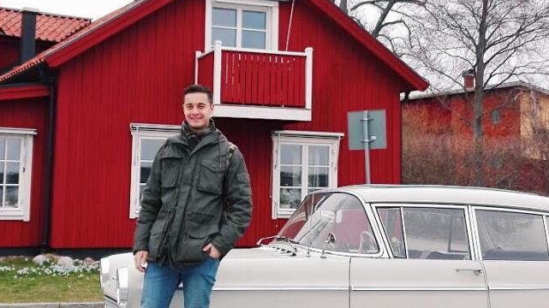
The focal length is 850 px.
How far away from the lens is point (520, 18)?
4034 centimetres

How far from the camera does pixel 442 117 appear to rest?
50845 mm

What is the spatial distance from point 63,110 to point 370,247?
11.4 m

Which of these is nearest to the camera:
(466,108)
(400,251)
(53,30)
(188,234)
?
(188,234)

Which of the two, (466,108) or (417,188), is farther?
(466,108)

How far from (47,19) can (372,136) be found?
46.1ft

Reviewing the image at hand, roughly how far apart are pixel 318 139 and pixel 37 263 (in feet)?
21.2

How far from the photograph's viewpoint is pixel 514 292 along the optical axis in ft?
20.7

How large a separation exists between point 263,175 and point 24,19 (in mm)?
7919

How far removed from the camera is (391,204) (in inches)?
249

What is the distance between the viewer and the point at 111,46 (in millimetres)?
16966

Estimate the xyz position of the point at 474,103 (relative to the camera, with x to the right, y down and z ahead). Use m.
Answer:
(10.14, -2.54, 43.26)

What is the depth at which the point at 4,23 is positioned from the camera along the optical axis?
22.1m

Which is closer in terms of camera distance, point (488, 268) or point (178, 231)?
point (178, 231)

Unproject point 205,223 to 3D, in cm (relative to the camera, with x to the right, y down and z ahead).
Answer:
(-43, 43, 532)

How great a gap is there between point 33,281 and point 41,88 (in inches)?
181

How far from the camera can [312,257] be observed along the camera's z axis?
242 inches

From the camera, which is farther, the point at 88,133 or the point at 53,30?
the point at 53,30

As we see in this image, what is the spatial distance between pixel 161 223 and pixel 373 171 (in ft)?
45.4

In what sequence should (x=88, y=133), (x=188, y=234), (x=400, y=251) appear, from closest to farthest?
(x=188, y=234) < (x=400, y=251) < (x=88, y=133)

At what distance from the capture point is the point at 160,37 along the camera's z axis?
17393mm

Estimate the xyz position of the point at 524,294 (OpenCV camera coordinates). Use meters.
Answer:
(1.83, 1.03, 6.33)

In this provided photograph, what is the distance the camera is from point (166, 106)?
1736 cm
